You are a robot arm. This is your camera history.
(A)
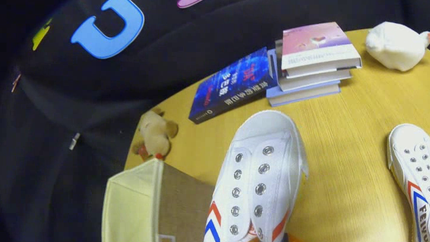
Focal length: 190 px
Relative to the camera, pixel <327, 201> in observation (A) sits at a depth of 23.8 cm.
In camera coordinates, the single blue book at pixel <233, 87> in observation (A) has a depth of 48.4 cm.
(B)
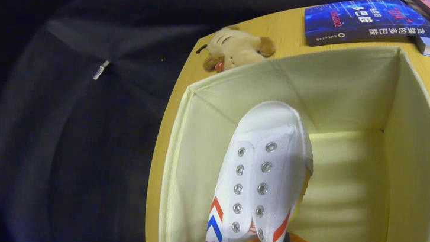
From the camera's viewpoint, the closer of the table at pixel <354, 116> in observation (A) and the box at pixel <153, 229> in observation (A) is the box.
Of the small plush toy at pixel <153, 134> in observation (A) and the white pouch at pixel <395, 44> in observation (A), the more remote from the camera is the small plush toy.
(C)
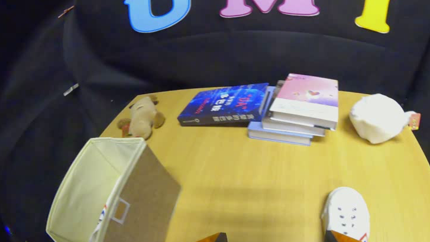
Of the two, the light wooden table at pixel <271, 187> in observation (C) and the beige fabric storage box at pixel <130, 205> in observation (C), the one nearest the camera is the beige fabric storage box.
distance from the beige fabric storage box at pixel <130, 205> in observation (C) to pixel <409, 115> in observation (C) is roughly 64.0 cm
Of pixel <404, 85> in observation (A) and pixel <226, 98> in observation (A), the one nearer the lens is pixel <404, 85> in observation (A).
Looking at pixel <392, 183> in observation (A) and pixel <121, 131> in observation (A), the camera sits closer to pixel <392, 183> in observation (A).
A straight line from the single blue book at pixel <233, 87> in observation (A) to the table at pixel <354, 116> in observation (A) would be 29.3 cm long.
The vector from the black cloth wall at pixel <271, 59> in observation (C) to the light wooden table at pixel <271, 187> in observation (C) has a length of 59.0 cm.
